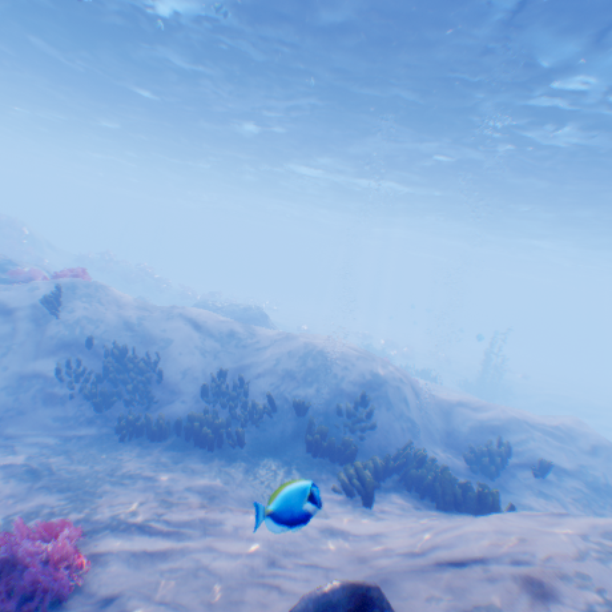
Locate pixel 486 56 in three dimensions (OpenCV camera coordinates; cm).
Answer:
(539, -760, 1328)

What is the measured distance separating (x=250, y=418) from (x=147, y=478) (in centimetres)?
326

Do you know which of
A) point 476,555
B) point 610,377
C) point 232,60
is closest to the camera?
point 476,555

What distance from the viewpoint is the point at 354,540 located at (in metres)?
6.42

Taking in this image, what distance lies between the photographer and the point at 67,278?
1360 cm

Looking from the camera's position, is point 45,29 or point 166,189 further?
point 166,189

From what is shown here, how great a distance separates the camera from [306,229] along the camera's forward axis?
262ft

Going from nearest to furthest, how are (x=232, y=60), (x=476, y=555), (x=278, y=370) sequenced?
(x=476, y=555) < (x=278, y=370) < (x=232, y=60)

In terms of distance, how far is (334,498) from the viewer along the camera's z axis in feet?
27.0

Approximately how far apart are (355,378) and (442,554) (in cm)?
667

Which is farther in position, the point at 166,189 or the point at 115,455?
the point at 166,189

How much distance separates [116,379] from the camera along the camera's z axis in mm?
11694

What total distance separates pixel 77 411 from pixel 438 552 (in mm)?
9201

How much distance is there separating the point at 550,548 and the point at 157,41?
741 inches

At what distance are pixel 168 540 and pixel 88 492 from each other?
2431mm

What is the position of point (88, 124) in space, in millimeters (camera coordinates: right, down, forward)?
(-16986, -14136, 30989)

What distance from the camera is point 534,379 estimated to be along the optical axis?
4064 cm

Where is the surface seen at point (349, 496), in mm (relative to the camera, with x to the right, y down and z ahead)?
(770, 3637, 8423)

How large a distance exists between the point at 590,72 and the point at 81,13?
673 inches

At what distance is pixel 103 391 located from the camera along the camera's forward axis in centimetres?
1070

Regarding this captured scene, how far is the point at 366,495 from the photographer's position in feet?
26.2

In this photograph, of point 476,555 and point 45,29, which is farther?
point 45,29

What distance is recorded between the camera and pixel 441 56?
13671 mm
